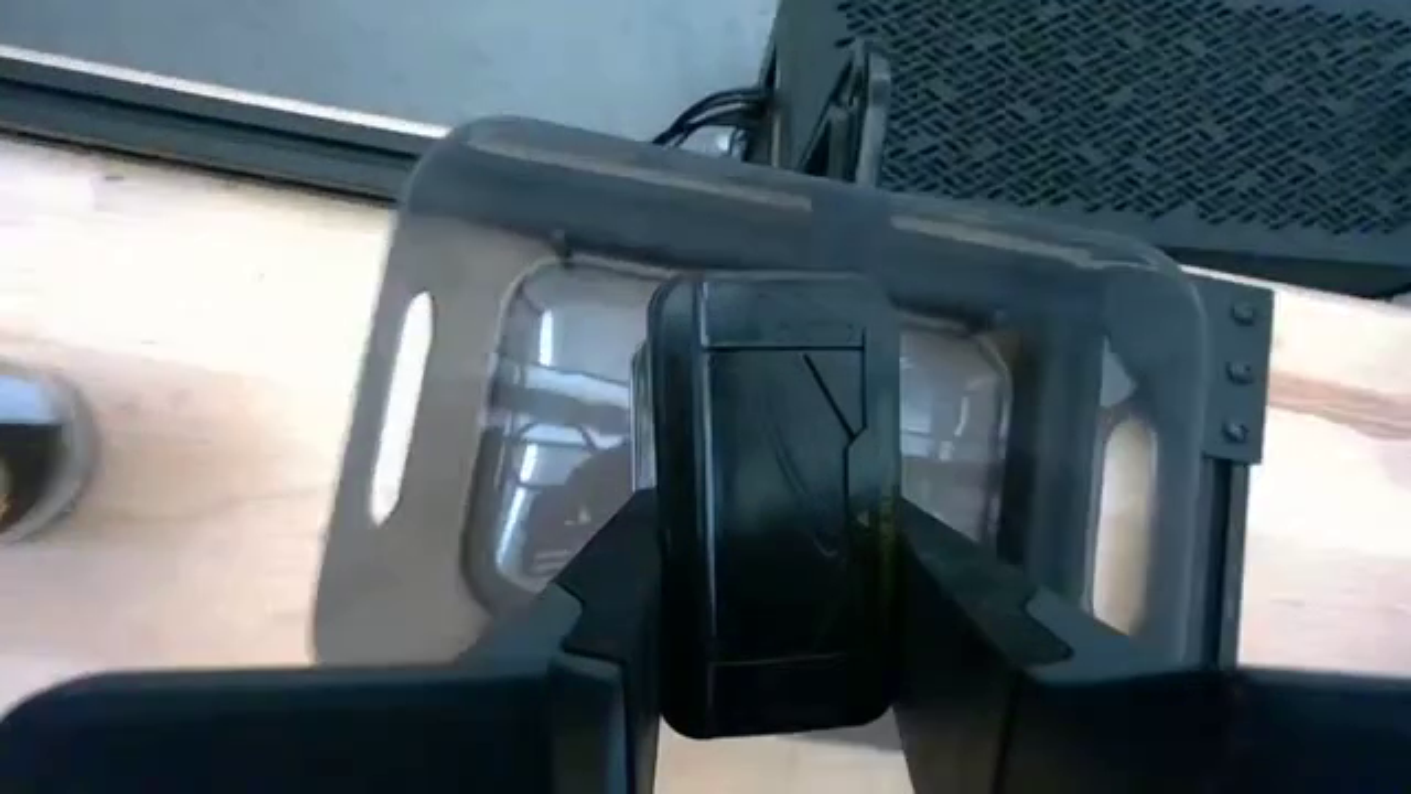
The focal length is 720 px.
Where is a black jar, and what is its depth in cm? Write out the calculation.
Location: (772, 530)
Opposite edges: (770, 275), (790, 731)
Size in the image = sqrt((790 - 770)^2 + (731 - 275)^2) = 456 px
Physical size ≈ 5.5 cm
Distance from the camera = focal length * physical size / size in the image = 720 * 5.5 / 456 = 8.7 cm
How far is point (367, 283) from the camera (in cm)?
23.6
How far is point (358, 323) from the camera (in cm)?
23.4
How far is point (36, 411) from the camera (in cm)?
20.4
